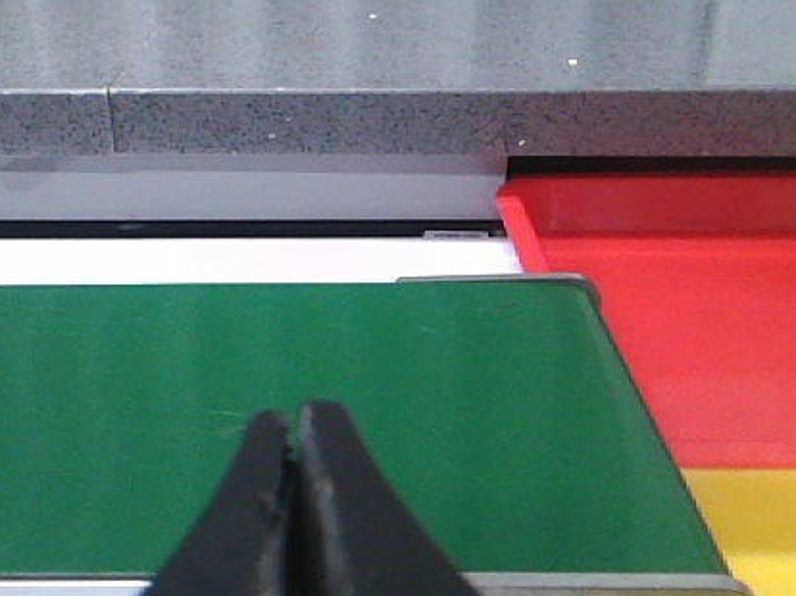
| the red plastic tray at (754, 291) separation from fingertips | 44.1 cm |
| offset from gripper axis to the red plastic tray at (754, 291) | right by 23.3 cm, then down by 13.4 cm |
